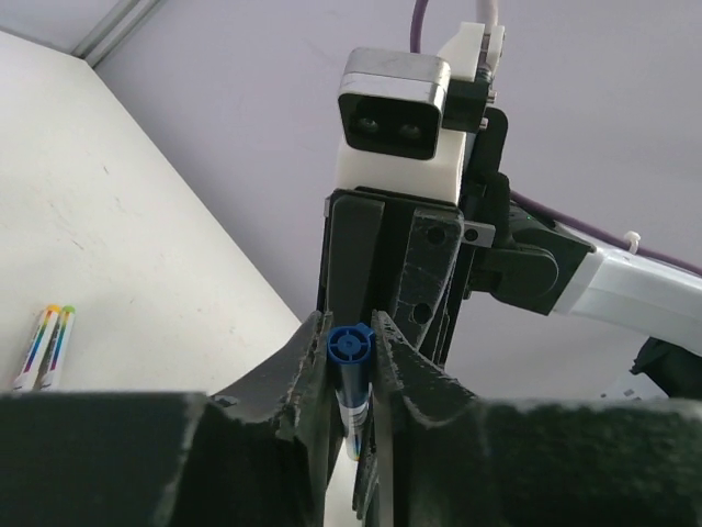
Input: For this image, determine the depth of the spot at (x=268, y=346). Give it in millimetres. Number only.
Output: 558
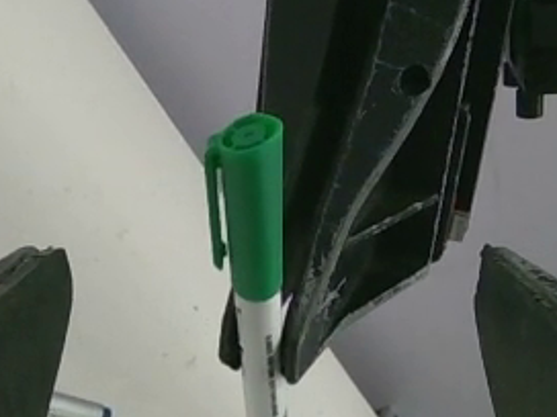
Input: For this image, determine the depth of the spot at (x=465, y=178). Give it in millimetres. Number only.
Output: 240
